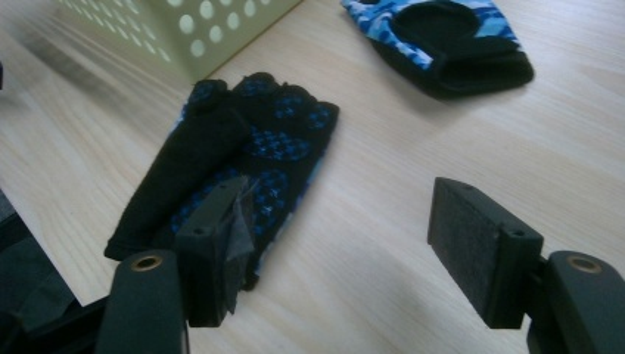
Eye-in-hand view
From this vantage point, how far off is pixel <366, 331> in mm? A rough figure will do.
Roughly 122 mm
Estimate how far from the lens the blue camouflage glove @ <444, 39> is. (in mm) A rough figure will do.
Roughly 183 mm
What's the distance to the cream perforated basket @ <199, 30> from the camera position in mm? A rough figure will do.
Roughly 182 mm
Depth reading at pixel <131, 149> in mm? A rough figure will do.
Roughly 183 mm
the depth at pixel <552, 37> in mm? A rough figure will do.
Roughly 193 mm
I need to know: is pixel <417, 73> nearer the camera than pixel <532, 300> is? Answer yes or no.
No
From where this photo was taken, how far away is pixel <42, 221> in mm? A rough figure will do.
Roughly 164 mm
